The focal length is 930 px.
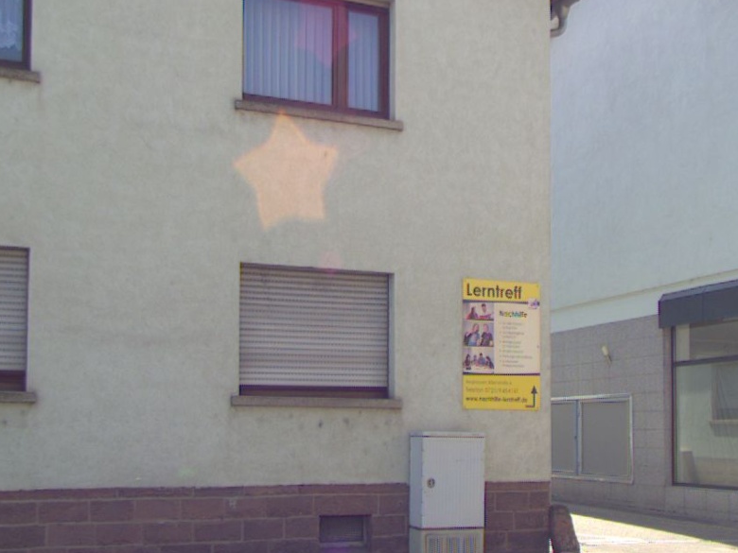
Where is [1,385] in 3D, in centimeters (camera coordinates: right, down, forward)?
(-344, 97, 850)

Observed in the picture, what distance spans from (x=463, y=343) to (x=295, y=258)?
2127 millimetres

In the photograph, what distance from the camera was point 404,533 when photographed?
9.63 meters

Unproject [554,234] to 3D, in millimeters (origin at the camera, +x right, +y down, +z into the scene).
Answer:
(3765, -782, 19385)

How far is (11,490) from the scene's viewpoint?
8304 millimetres

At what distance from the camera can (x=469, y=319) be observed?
412 inches

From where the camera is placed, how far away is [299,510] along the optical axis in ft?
30.7

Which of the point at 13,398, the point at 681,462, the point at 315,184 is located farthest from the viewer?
the point at 681,462

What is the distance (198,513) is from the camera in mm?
8960

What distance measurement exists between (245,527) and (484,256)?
13.0 ft

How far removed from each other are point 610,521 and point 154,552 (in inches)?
275

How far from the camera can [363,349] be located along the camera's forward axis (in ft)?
33.1

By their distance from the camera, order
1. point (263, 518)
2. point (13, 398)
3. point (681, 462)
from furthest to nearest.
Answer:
1. point (681, 462)
2. point (263, 518)
3. point (13, 398)

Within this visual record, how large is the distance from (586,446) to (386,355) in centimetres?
918

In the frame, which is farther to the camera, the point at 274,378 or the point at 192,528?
the point at 274,378

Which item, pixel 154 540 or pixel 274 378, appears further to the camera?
pixel 274 378

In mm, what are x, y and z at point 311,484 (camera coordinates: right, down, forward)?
(-596, 2062, 9451)

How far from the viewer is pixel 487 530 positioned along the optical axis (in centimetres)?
1022

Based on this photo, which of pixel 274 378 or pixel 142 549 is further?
pixel 274 378

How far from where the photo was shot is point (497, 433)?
1045 cm

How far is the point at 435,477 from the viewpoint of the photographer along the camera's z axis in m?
9.69

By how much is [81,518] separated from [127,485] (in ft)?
1.68

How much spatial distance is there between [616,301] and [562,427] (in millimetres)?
2860
